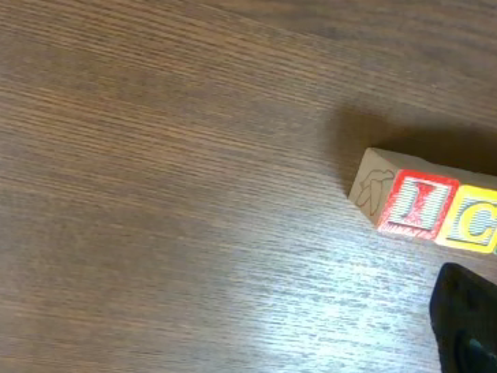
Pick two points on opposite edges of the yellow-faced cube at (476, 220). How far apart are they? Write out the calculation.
Physical size ≈ 2.9 cm
Opposite edges: (465, 247), (490, 190)
Apparent size = √((490 − 465)² + (247 − 190)²) = 62 px
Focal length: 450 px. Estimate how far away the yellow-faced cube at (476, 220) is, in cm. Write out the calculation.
Distance from the camera = focal length × physical size / apparent size = 450 × 2.9 / 62 = 21.0 cm
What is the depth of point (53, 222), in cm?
21.4
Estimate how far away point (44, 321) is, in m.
0.230
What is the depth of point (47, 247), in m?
0.218
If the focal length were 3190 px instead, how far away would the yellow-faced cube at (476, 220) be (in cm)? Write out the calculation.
Distance from the camera = focal length × physical size / apparent size = 3190 × 2.9 / 62 = 149.2 cm
